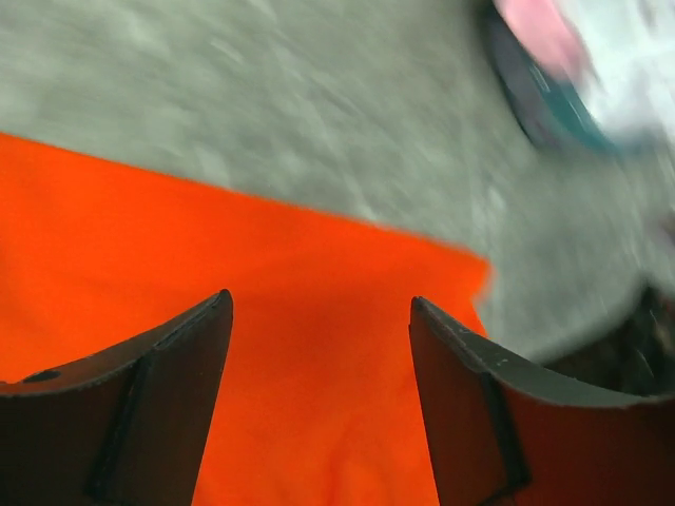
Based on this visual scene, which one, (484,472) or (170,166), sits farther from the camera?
(170,166)

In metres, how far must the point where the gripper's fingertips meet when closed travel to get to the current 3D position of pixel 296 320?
0.189

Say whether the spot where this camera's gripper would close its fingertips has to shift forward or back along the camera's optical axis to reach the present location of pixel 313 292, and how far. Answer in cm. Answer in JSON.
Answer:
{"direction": "forward", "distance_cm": 19.1}

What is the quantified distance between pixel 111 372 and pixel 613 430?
0.264 ft

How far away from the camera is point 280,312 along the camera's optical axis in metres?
0.329

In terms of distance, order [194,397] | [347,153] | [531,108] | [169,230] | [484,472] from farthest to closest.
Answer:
[531,108] → [347,153] → [169,230] → [194,397] → [484,472]

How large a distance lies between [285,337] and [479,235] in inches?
8.66

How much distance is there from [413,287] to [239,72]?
23.8cm

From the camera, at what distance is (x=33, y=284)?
27.1cm

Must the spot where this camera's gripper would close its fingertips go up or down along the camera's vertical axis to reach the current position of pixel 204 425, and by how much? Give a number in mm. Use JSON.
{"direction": "down", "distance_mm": 33}

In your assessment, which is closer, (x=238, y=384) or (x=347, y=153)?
(x=238, y=384)

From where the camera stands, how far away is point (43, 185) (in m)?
0.279

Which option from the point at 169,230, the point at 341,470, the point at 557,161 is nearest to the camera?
the point at 169,230

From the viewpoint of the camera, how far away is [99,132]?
29.7 centimetres

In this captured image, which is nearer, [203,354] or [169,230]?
[203,354]

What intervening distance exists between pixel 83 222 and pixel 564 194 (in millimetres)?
473

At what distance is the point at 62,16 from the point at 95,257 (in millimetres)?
178

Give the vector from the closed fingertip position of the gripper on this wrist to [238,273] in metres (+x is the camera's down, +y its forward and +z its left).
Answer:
(-0.004, 0.171, 0.069)

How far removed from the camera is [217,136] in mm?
329

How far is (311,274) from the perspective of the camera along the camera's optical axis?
342 millimetres

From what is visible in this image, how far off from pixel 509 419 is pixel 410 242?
1.058ft

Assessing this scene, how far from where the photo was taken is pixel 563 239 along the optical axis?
1.497 ft

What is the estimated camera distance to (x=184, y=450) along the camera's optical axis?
0.344ft

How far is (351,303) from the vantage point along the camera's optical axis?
0.351 meters

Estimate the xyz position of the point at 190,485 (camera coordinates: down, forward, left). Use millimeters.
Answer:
(62, 111, 39)

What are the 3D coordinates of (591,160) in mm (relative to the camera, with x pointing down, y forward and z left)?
(-113, 488, -304)

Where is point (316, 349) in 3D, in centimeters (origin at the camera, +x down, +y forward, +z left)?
(7.6, 33.6, 1.5)
